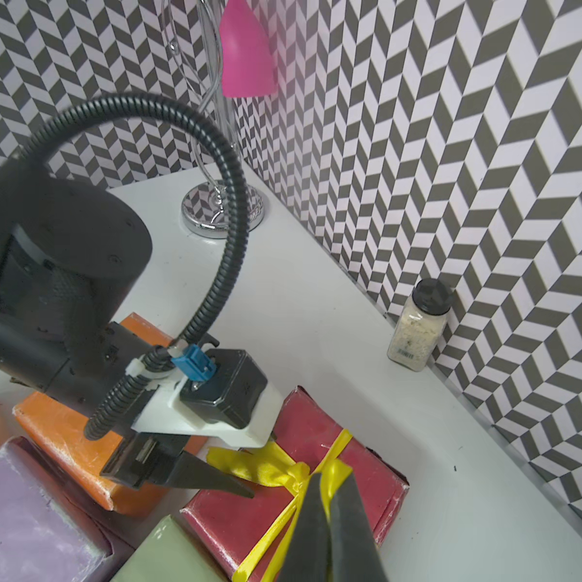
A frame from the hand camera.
How far from the camera would you say the dark red gift box located at (x=230, y=520) is (cm)? Return JSON.
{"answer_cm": 25.3}
How long do you think the pale spice jar located at (x=421, y=322) is (cm)? Return JSON.
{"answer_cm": 11.6}
